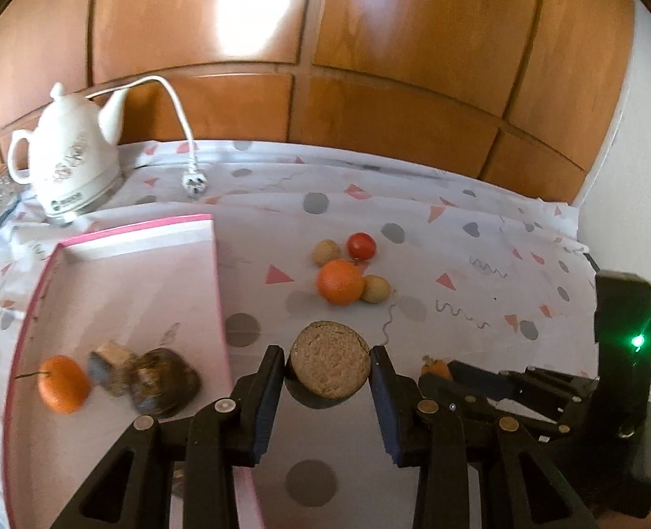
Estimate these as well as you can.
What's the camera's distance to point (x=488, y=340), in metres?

Approximately 0.23 metres.

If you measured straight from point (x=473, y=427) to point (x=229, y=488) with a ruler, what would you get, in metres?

Approximately 0.07 metres.

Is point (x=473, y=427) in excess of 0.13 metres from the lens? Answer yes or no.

No.

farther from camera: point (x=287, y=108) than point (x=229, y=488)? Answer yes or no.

Yes.

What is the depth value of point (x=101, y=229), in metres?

Approximately 0.24 metres.

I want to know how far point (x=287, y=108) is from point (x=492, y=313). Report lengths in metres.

Approximately 0.41 metres.

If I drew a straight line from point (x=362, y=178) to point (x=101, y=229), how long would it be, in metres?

Approximately 0.36 metres.

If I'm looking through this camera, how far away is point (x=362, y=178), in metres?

Approximately 0.40 metres.

